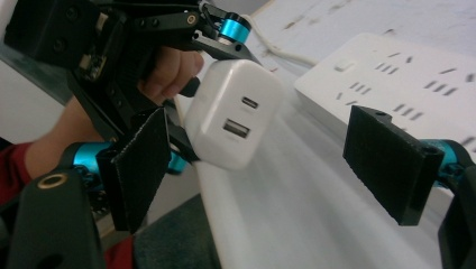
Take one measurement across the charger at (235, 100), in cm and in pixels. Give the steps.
Real size ≈ 4.8 cm
Opposite edges: (206, 160), (255, 63)
Size in pixels = √((255 - 206)² + (160 - 63)²) = 109 px
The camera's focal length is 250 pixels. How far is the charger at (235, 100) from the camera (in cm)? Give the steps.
Distance from the camera = focal length × real size / size in pixels = 250 × 4.8 / 109 = 11.0 cm
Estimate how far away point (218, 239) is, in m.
0.204
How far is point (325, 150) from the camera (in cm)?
20.6
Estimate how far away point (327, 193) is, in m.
0.181
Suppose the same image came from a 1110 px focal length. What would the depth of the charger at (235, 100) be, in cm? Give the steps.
Distance from the camera = focal length × real size / size in pixels = 1110 × 4.8 / 109 = 48.9 cm
